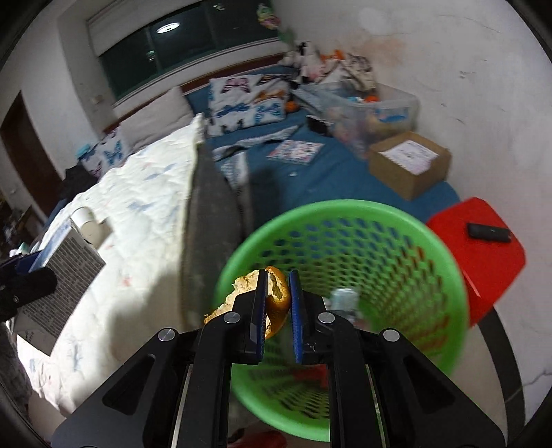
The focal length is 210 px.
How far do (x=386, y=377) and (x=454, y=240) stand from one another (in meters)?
0.475

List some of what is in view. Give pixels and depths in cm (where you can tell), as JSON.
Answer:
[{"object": "cardboard box", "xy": [411, 162], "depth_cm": 61.3}, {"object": "green mesh basket", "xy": [445, 269]}, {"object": "red stool", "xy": [483, 255]}, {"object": "black remote", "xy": [488, 232]}]

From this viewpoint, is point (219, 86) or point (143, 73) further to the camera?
point (143, 73)

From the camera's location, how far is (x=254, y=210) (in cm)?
72.0

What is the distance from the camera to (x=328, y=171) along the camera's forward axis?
763mm

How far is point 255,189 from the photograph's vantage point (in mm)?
797

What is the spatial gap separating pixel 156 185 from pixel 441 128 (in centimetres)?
89.4

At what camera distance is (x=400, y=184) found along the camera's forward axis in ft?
1.918

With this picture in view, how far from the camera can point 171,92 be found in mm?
1218

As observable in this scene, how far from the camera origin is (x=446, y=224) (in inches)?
15.33

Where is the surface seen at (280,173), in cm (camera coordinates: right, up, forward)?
(1.0, 19.2, 82.3)

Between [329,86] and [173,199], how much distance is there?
38.50 inches

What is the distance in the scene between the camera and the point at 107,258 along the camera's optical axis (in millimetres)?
249

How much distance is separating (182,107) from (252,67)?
75.7 cm

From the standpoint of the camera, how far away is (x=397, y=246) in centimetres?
25.1

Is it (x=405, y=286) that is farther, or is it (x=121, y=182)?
(x=121, y=182)

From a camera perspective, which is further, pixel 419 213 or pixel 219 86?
pixel 219 86

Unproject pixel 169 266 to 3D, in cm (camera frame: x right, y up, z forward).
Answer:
(-12.1, -5.0, 21.1)
